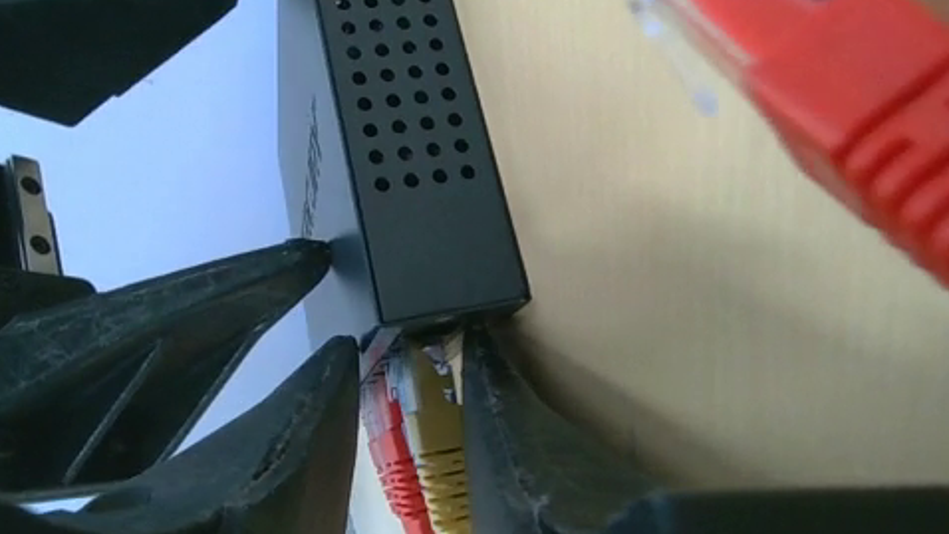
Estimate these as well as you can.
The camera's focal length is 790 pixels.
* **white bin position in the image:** Not in view
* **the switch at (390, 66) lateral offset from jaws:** 3mm left
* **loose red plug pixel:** (813, 24)
